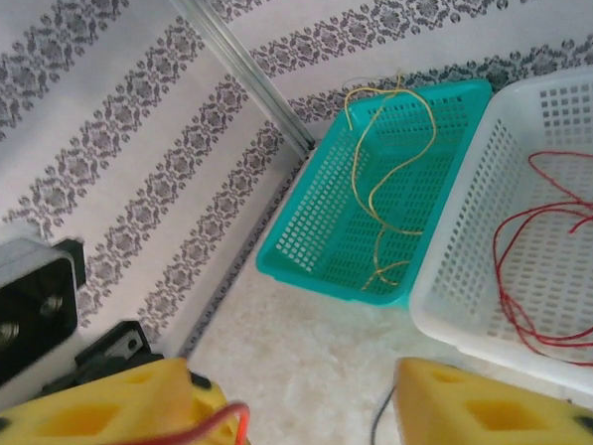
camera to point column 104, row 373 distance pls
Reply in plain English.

Depth: 16.5 centimeters.

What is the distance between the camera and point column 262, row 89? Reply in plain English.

Point column 262, row 89 sits about 83.7 centimeters away.

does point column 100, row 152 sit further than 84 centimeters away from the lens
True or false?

false

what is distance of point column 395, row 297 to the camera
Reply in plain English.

Depth: 41.4 centimeters.

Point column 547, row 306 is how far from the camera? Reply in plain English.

The camera is 41.6 centimeters from point column 547, row 306.

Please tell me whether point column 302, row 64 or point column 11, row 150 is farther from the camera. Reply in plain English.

That would be point column 302, row 64.

